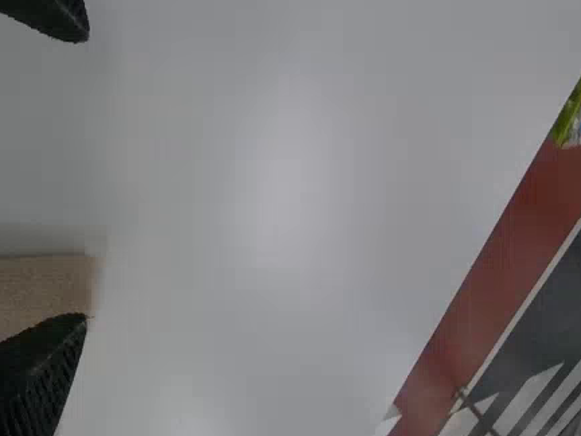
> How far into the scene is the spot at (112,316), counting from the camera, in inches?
14 inches
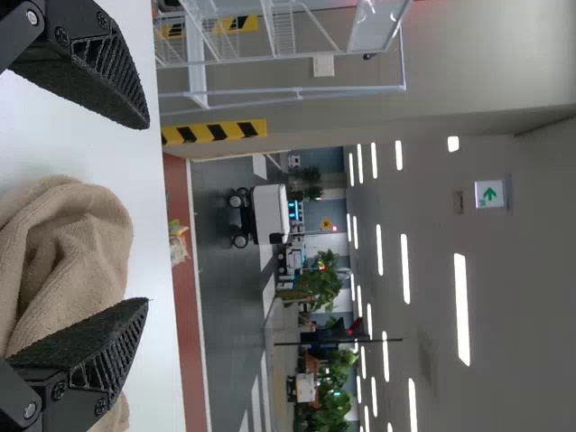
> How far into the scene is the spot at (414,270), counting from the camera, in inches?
234 inches
